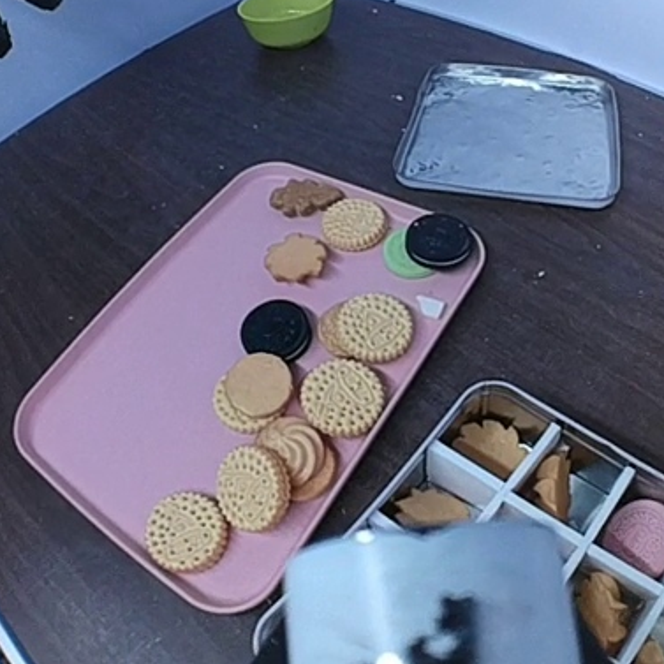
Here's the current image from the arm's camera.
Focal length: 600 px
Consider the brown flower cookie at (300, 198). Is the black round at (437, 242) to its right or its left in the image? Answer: right
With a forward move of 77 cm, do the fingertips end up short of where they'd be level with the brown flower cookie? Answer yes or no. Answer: No
